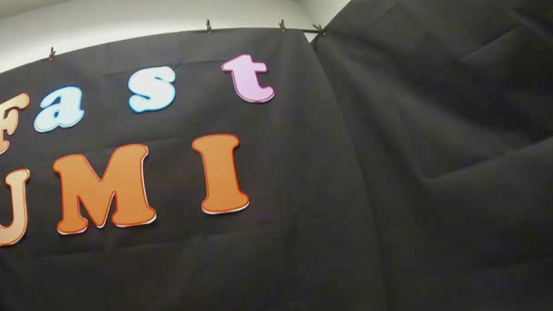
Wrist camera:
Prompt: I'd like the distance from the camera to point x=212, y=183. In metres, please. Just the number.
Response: 1.113

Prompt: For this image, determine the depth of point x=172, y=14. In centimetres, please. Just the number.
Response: 200.8

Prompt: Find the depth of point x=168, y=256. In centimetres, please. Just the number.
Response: 93.9

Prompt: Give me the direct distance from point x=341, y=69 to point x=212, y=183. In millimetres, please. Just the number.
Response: 980

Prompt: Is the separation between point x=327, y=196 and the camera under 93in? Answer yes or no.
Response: yes

